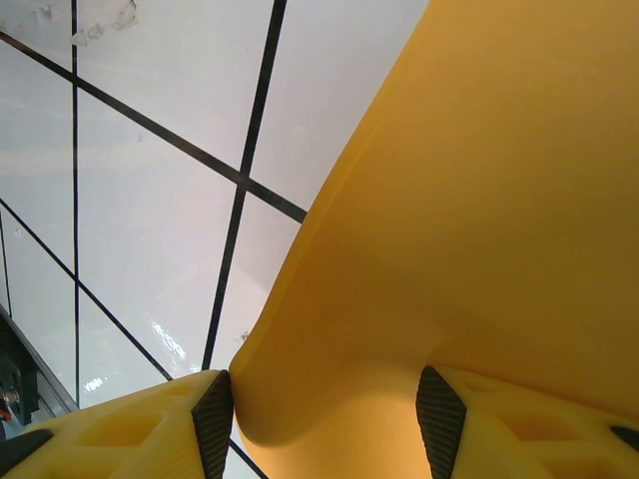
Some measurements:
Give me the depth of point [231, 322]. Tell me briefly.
13.3cm.

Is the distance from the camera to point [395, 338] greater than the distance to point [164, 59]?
No

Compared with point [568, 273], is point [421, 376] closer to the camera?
No

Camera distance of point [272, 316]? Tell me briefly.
It's roughly 10.5cm from the lens.

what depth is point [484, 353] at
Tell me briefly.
Estimated at 8.0cm.

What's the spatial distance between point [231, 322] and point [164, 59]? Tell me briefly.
Somewhere around 8.7cm.

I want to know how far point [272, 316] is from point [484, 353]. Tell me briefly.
Just about 5.2cm.

